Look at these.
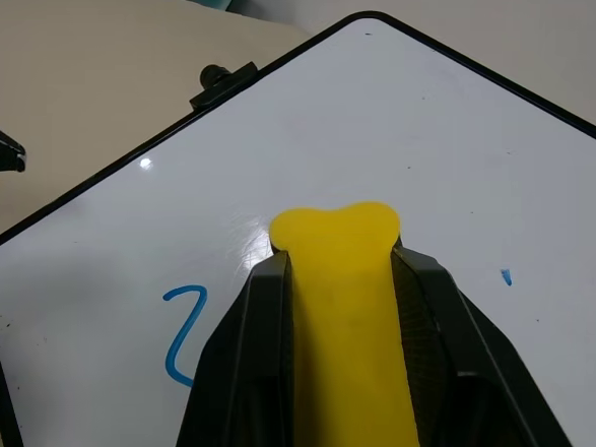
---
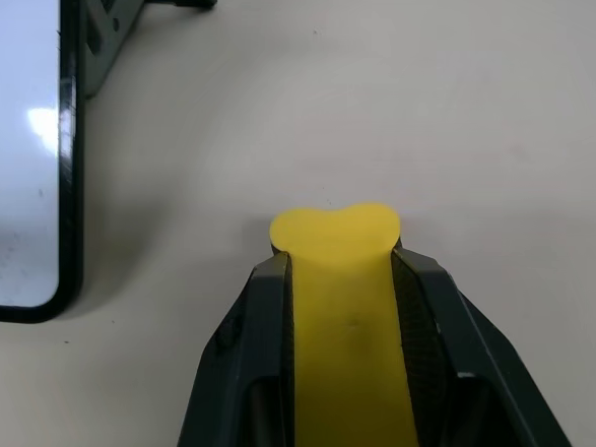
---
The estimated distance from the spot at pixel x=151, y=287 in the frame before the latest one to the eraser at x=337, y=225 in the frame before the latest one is 67 mm.
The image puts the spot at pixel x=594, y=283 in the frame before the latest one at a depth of 113 mm.
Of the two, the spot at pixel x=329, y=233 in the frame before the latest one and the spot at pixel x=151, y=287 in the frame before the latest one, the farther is the spot at pixel x=151, y=287 in the frame before the latest one.
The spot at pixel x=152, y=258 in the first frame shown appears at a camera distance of 135 mm.
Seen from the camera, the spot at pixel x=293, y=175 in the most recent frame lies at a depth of 123 mm.
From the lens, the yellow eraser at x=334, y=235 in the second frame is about 101 mm away.
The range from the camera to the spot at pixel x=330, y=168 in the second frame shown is 124 mm.
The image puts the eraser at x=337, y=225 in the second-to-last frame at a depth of 105 mm.
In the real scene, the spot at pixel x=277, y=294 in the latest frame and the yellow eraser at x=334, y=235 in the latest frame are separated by 33 mm, point to point.
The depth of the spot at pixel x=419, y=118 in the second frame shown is 130 mm.
